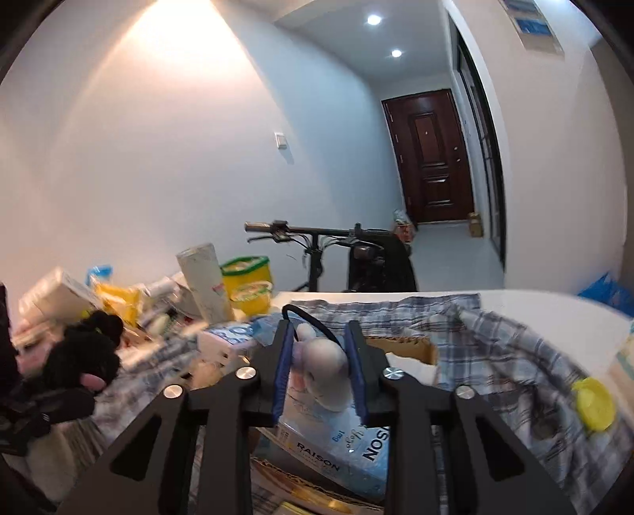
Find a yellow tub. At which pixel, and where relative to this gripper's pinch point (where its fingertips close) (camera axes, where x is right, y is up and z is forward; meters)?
[248,285], offset (-0.148, -0.008, 0.386)

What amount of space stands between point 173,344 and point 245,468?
1.451ft

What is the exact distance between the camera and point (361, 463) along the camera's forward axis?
3.19 inches

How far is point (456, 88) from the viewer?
222.0 cm

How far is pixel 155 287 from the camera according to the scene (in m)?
0.568

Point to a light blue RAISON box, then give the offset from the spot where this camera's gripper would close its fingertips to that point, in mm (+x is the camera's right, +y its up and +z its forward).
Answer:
(337,440), offset (9, -46, -37)

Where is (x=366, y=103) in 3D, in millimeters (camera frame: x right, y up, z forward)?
(653, 2084, 2610)

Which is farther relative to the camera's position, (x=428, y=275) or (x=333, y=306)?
(x=428, y=275)

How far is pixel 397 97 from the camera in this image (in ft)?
10.200

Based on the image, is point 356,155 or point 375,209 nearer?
point 356,155

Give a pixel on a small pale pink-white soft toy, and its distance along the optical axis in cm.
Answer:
[325, 368], 10.0 cm

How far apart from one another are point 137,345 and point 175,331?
11.5 centimetres

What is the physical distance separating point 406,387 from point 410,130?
13.607 feet

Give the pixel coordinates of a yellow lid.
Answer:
[594, 404]

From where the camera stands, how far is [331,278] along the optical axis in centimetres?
170.0

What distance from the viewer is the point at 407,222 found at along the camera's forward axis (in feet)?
10.289

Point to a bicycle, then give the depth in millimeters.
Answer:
[317, 245], 806 millimeters

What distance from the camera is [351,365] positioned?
0.318 ft

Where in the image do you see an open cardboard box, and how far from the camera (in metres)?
[404,348], 0.181 metres

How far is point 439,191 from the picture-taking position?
135.18 inches

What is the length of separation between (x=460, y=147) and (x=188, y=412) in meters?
4.133

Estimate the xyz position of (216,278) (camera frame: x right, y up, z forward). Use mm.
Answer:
(-197, -27, 458)

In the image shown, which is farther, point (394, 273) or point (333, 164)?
point (333, 164)
